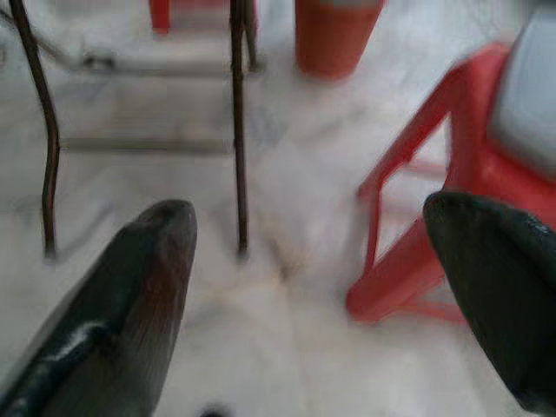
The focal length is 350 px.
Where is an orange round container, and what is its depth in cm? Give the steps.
Pixel: (337, 34)
Endpoints: (294, 40), (367, 40)
Size in the image = 367 - 294 = 73 px
True size: about 19.9 cm
Depth = focal length * true size / size in the image = 350 * 19.9 / 73 = 95.4 cm
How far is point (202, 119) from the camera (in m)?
0.922
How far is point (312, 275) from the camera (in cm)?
78.9
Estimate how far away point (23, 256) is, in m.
0.788
